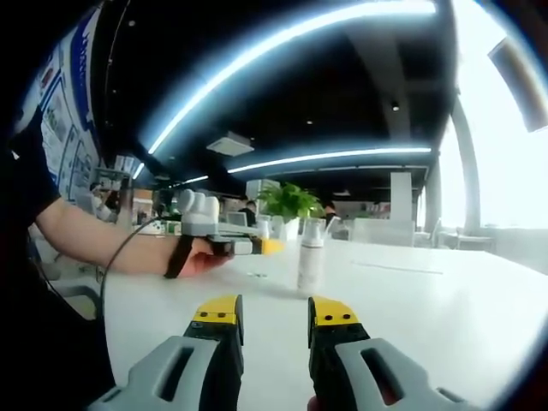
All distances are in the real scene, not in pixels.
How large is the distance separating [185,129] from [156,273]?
159.54 inches

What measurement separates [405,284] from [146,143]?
5.299m

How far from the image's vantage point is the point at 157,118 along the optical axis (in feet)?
8.818

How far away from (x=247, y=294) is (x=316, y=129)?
354.5 centimetres

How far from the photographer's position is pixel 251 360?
4.42 inches

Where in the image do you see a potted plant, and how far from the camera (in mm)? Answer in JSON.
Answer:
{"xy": [292, 201], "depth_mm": 947}

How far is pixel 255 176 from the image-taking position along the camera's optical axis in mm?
5770

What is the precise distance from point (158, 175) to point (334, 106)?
5.575 meters

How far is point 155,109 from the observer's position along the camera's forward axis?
2.410m

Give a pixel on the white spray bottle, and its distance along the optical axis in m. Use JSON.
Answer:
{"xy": [311, 257], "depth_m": 0.251}

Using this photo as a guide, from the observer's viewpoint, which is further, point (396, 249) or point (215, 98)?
point (215, 98)

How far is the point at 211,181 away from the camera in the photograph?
5.560 meters

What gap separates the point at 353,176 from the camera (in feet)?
16.904

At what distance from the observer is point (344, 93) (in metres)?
2.174

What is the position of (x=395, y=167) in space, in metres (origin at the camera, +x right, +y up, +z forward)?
(3.135, 1.219, 4.208)

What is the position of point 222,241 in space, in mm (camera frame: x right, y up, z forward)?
(-96, -49, 280)

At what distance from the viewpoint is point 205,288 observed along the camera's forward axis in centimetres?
24.9

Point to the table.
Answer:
(428, 308)

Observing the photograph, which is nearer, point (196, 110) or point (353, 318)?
point (353, 318)

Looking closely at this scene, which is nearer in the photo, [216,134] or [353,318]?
[353,318]
